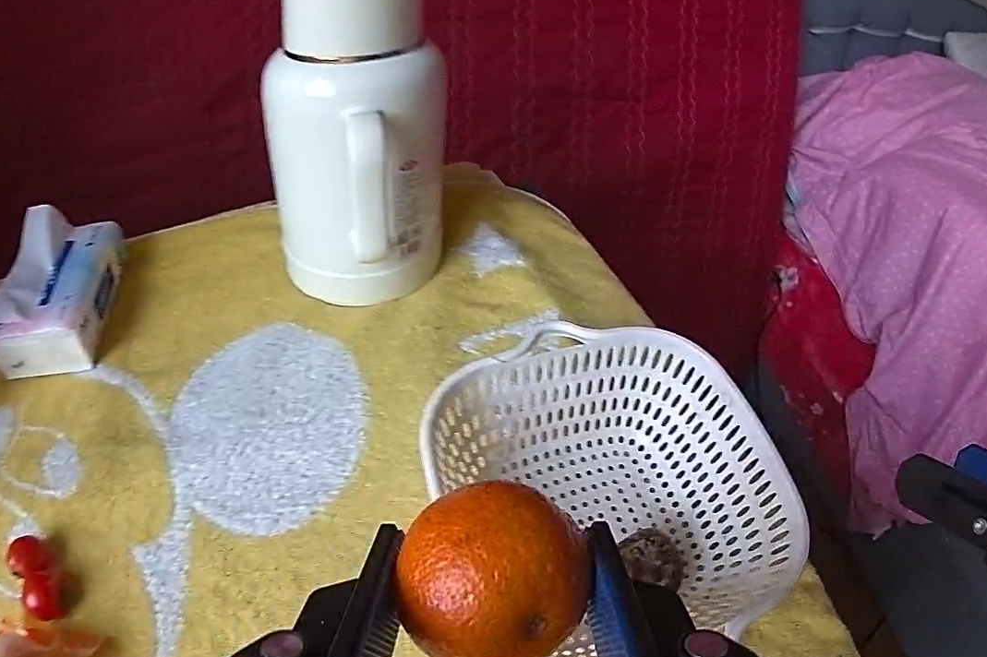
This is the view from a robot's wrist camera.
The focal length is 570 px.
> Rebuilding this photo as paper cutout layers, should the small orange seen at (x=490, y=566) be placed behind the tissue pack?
no
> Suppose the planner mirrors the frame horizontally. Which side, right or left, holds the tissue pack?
right
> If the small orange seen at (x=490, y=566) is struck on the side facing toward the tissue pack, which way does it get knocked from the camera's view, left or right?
right
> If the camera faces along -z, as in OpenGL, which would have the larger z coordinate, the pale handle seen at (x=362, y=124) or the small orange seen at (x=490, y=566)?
the small orange
